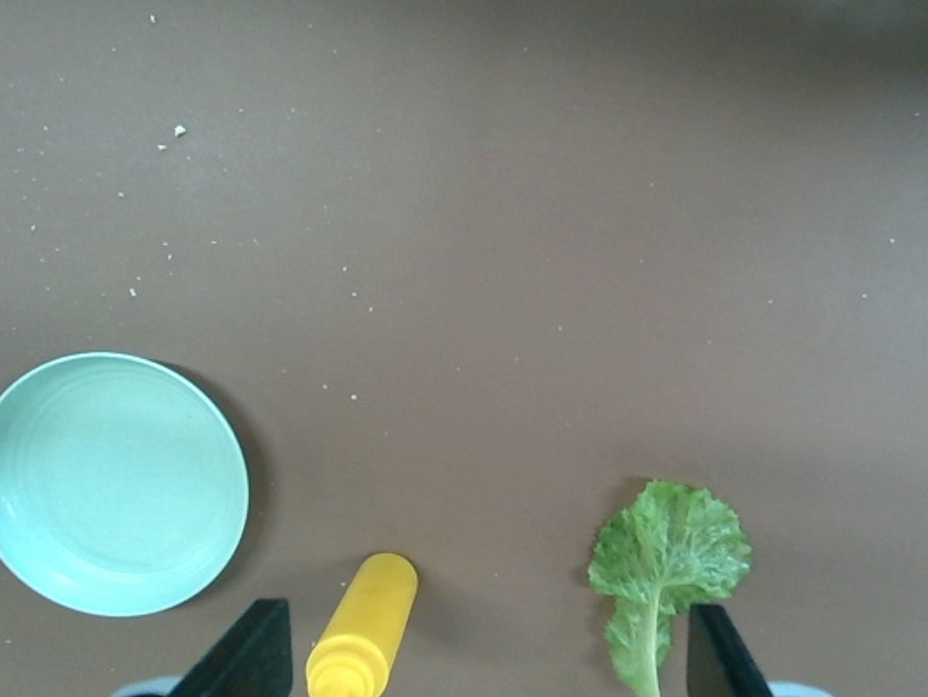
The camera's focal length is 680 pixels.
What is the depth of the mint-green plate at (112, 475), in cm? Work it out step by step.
True size ≈ 19.7 cm
Edge pixels: (112, 354), (112, 615)
Size in pixels = 615 - 354 = 261 px
Distance from the camera = focal length * true size / size in pixels = 680 * 19.7 / 261 = 51.3 cm
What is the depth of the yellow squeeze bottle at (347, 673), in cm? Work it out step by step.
True size ≈ 4.7 cm
Edge pixels: (308, 659), (383, 687)
Size in pixels = sqrt((383 - 308)^2 + (687 - 659)^2) = 80 px
Distance from the camera = focal length * true size / size in pixels = 680 * 4.7 / 80 = 40.0 cm
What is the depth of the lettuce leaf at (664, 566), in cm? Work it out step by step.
True size ≈ 14.5 cm
Edge pixels: (609, 650), (712, 493)
Size in pixels = sqrt((712 - 609)^2 + (650 - 493)^2) = 188 px
Distance from the camera = focal length * true size / size in pixels = 680 * 14.5 / 188 = 52.4 cm
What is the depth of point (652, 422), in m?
0.523
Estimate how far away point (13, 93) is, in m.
0.478
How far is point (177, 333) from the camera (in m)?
0.503
